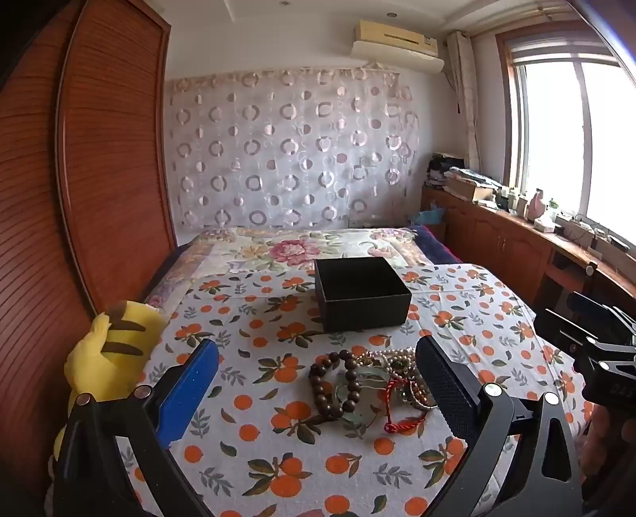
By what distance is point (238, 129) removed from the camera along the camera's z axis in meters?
1.778

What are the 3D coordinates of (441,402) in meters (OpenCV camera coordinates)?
(0.048, 0.050, 0.075)

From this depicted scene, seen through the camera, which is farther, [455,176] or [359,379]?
[455,176]

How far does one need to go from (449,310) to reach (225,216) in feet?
6.950

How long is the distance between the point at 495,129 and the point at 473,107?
30.1cm

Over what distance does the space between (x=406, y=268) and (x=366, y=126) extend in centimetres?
187.9

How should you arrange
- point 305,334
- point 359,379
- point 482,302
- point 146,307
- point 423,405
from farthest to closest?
point 146,307
point 482,302
point 305,334
point 359,379
point 423,405

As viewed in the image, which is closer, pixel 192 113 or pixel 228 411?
pixel 228 411

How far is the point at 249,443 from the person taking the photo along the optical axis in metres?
0.193

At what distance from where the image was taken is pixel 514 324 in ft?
1.082

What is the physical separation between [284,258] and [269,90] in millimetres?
1572

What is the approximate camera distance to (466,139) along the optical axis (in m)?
1.694

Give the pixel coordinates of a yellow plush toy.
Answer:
(107, 354)

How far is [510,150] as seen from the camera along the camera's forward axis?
1.350 metres

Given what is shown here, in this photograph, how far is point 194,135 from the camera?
5.666ft

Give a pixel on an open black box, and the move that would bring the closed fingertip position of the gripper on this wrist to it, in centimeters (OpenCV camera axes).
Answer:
(364, 314), offset (6.5, 2.7, 20.5)

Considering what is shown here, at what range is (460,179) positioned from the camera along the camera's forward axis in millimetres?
1593

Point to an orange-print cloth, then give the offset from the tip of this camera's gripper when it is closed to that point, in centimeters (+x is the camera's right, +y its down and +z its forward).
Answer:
(254,449), offset (-6.1, 14.1, 5.7)

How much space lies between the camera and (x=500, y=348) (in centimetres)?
28.8

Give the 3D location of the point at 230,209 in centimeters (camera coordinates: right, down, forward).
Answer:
(-80.0, -55.8, 209.4)
